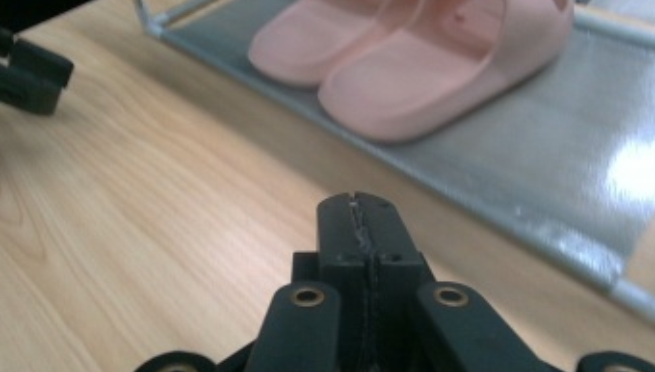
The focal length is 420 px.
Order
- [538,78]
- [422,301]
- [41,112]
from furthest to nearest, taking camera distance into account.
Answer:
[538,78] > [41,112] > [422,301]

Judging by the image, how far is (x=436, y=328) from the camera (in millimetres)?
64

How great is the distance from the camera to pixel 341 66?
324 millimetres

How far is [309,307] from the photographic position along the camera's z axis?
69mm

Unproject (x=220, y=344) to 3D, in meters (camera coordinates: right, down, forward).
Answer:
(-0.058, 0.085, 0.221)

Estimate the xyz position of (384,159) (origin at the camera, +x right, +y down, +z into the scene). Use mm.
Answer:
(39, -19, 296)

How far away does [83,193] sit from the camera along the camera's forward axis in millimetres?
294

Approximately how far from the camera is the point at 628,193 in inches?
10.65

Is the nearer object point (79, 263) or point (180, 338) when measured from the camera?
point (180, 338)

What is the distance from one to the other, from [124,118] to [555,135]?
0.34 meters

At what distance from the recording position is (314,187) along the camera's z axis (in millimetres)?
288

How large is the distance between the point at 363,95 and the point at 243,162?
98 mm

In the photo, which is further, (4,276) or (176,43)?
(176,43)

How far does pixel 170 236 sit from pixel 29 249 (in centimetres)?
9.3

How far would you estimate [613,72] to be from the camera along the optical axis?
1.148 feet

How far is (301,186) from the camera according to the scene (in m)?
0.29

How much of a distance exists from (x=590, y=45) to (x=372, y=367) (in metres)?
0.40

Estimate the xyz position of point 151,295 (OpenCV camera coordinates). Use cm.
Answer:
(-10.4, 6.5, 24.0)

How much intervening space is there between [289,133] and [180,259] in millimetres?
126

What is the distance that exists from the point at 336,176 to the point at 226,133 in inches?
3.83

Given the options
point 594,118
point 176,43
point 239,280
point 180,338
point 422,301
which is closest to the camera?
point 422,301

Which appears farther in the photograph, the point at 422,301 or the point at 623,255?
the point at 623,255

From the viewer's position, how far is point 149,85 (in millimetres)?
372
